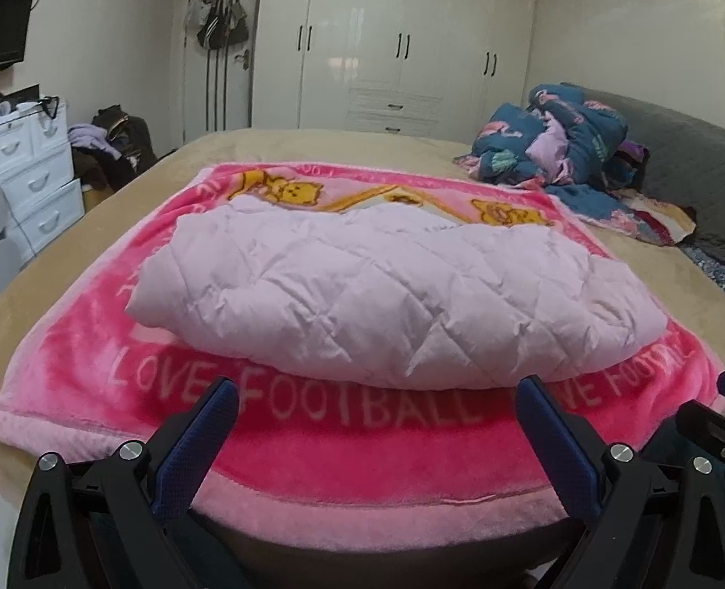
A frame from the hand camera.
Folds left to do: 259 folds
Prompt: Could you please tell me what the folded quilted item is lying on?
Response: It is lying on a fleece blanket with lettering on it.

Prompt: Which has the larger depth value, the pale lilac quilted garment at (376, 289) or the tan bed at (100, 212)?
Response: The tan bed

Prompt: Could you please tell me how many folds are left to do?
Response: There are 259 folds left to do.

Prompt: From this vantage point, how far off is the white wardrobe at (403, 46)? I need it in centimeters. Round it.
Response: Approximately 222 cm

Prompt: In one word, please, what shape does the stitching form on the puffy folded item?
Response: Diamond

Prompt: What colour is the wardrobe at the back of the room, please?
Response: White

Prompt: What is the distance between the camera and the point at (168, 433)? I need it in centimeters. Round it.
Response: Approximately 8 cm

